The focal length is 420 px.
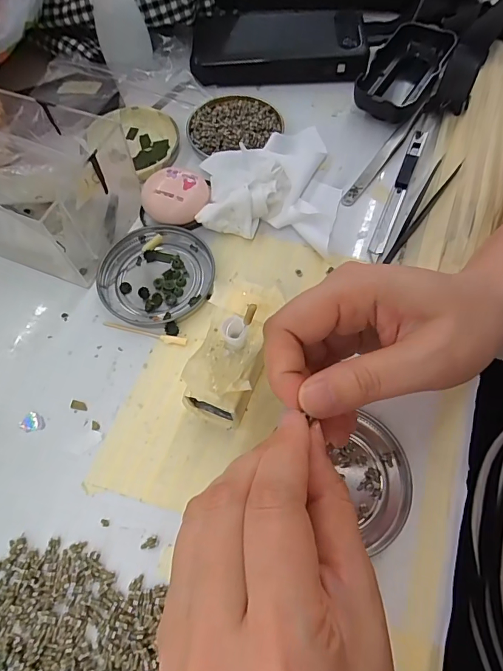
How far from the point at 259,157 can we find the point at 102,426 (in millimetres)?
222

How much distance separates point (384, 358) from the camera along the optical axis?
0.554ft

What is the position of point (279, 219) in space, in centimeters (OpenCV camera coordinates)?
(2.0, -8.6, 30.6)

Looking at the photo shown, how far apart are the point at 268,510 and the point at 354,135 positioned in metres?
0.328

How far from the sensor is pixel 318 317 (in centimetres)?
17.6

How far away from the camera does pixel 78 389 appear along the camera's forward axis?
0.261 meters

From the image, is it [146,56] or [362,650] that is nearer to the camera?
[362,650]

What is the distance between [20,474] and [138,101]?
321mm

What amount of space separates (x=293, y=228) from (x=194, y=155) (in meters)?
0.108

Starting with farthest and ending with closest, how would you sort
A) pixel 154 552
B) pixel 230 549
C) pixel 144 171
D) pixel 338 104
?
1. pixel 338 104
2. pixel 144 171
3. pixel 154 552
4. pixel 230 549

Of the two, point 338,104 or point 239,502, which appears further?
point 338,104

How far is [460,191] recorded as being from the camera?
1.020ft

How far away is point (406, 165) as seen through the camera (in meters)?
0.324

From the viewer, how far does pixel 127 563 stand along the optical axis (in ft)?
0.716

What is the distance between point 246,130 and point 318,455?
0.923 ft

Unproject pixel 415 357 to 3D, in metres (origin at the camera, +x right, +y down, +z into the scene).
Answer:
(0.065, 0.009, 0.166)

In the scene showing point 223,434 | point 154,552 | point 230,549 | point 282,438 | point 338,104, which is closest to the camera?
point 230,549

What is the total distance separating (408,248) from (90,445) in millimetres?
248

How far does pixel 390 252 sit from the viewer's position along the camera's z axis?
295 millimetres

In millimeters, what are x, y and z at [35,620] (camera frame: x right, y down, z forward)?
(-107, 141, 206)

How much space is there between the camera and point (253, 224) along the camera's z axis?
0.988 feet

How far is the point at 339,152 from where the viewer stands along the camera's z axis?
340mm

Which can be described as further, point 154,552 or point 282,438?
point 154,552
